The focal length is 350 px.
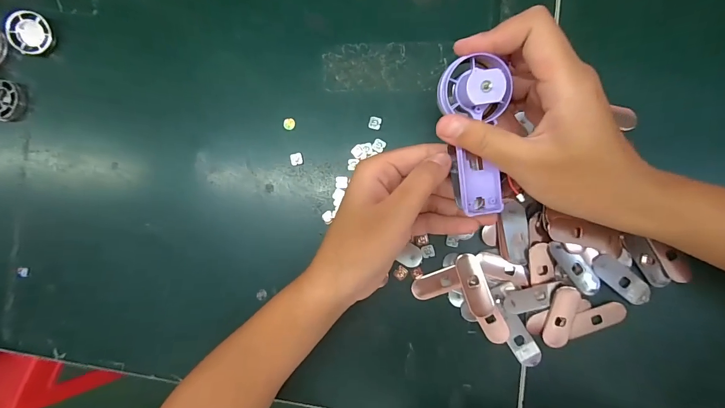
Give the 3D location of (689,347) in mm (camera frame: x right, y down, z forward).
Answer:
(264, 116, 279)

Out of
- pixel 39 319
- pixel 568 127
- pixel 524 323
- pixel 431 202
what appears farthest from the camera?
pixel 39 319

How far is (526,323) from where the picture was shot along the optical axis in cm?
27.5

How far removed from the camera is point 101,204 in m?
0.344

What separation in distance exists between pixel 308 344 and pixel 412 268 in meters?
0.101

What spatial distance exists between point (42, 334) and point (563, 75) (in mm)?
483

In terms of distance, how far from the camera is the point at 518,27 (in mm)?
175

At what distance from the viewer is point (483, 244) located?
10.99 inches

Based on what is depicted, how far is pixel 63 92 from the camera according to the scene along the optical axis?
1.120ft

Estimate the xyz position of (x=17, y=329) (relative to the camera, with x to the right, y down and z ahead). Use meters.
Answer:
(-0.340, 0.124, 0.340)

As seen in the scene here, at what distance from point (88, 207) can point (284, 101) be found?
0.747ft

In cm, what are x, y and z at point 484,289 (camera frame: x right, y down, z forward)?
(9.6, 6.7, 27.3)

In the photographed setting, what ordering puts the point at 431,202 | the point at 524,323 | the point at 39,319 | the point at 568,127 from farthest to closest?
the point at 39,319 → the point at 524,323 → the point at 431,202 → the point at 568,127

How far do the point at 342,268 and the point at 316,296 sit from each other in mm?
25

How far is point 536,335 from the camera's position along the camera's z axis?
27.6 centimetres

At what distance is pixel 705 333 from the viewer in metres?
0.272

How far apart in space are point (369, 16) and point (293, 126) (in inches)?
4.53

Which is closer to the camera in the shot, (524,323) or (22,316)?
(524,323)

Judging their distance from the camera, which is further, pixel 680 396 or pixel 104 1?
pixel 104 1

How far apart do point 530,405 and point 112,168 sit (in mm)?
441

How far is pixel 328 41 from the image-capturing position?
0.304 metres

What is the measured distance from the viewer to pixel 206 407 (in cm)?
24.5

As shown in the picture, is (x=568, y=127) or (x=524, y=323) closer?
(x=568, y=127)
